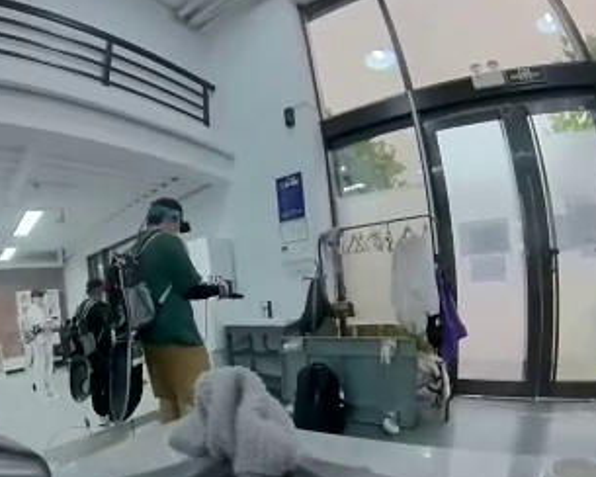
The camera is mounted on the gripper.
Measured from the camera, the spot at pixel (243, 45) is 340.4 centimeters away.
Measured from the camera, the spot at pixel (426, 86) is 261.3 centimeters away.
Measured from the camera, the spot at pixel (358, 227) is 260.8 centimeters away.
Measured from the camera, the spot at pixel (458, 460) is 39.8 centimeters away.
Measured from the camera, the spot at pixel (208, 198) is 344.5 centimeters away.
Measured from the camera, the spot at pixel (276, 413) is 9.0 centimeters away.
